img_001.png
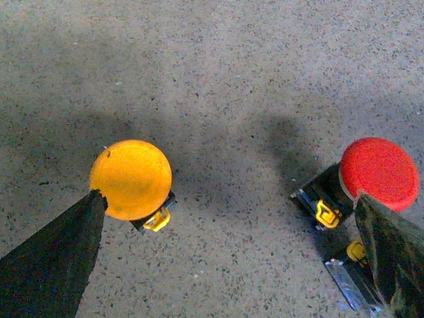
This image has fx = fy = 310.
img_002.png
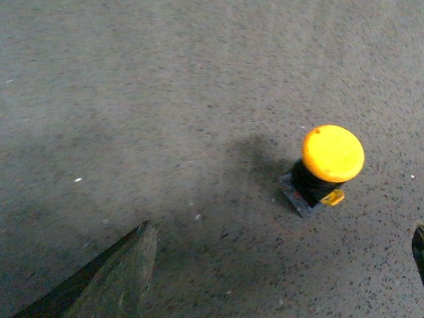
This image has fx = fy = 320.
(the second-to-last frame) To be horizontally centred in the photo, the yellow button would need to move right.
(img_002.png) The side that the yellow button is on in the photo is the right.
